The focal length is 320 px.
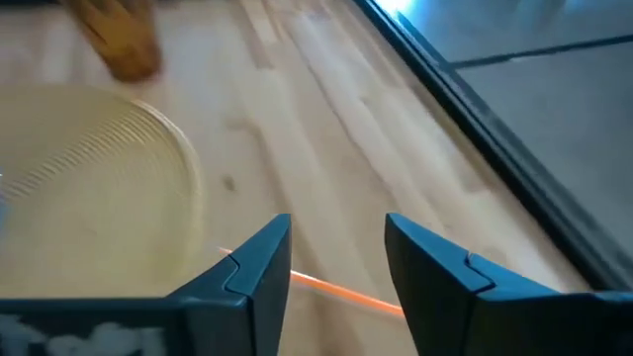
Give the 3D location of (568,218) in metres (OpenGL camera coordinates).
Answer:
(0.245, -0.041, -0.308)

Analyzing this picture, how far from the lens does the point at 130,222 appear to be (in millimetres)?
275

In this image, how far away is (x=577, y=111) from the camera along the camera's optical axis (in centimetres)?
178.9

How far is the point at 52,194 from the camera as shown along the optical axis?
0.929ft

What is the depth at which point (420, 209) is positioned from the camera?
31.6 cm

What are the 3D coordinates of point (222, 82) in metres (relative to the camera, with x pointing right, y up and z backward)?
(-0.114, 0.114, -0.393)

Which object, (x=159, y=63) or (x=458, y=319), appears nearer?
(x=458, y=319)

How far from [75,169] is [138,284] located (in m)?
0.14

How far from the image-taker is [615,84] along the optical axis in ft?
6.43

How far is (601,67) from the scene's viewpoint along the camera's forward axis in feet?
6.75

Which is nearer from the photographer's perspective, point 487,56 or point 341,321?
point 341,321

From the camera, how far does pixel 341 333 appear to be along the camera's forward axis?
0.24 meters

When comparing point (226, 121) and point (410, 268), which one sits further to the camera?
point (226, 121)

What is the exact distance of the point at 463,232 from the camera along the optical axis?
1.000 feet

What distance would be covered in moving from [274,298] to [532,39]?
109.71 inches

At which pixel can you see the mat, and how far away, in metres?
(99, 198), 0.286 metres

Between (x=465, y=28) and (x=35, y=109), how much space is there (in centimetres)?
250.5

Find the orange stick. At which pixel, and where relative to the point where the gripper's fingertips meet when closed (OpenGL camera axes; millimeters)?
(342, 291), offset (12, -75, -152)

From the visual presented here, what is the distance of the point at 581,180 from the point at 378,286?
172.2 centimetres
